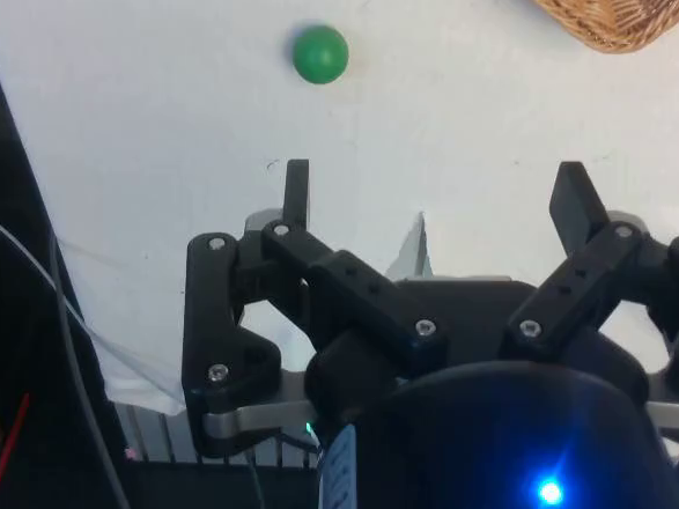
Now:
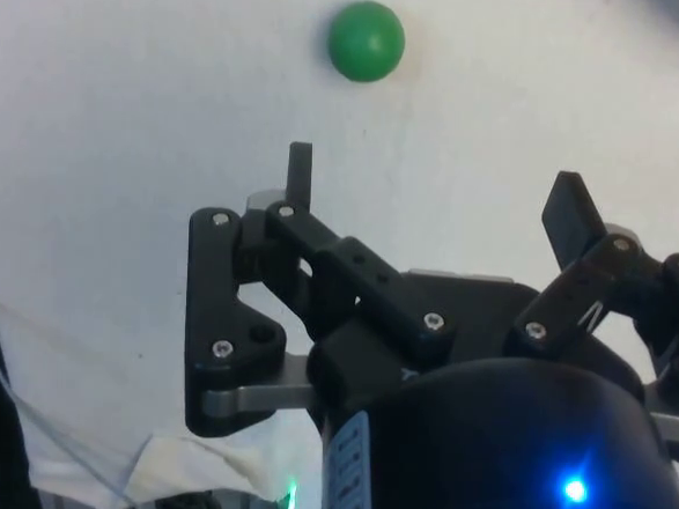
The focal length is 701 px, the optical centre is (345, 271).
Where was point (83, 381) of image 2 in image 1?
[141, 315]
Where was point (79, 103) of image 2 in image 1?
[117, 112]
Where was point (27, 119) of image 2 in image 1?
[80, 127]
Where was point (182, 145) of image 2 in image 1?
[196, 135]
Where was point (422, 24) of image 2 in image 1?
[362, 36]
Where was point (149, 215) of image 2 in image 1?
[177, 188]
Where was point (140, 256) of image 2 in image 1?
[174, 218]
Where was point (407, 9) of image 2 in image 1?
[349, 27]
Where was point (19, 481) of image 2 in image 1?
[98, 398]
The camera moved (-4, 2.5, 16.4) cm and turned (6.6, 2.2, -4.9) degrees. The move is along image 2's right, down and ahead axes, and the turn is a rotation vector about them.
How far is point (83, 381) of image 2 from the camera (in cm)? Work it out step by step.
In image 1: (141, 315)
Lens distortion: small
With the camera's turn undone = (141, 315) rotated by (-6.6, -2.2, 4.9) degrees = (102, 379)
Shift in x = 102 - 83 = 19 px
Pixels from centre = 102 - 345 = -243 px
Depth = (focal length * move right - pixels from centre * move ahead) / shift = (701 * (-4) - (-243) * 16.4) / 19 = (-2804 - (-3985.2)) / 19 = 1181.2 / 19 = 62.2 cm
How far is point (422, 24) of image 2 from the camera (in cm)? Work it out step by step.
In image 1: (362, 36)
Lens distortion: small
With the camera's turn undone = (362, 36) rotated by (-6.6, -2.2, 4.9) degrees = (351, 124)
Shift in y = 124 - 24 = 100 px
Pixels from centre = 124 - 271 = -147 px
Depth = (focal length * move down - pixels from centre * move ahead) / shift = (701 * 2.5 - (-147) * 16.4) / 100 = (1752.5 - (-2410.8)) / 100 = 4163.3 / 100 = 41.6 cm
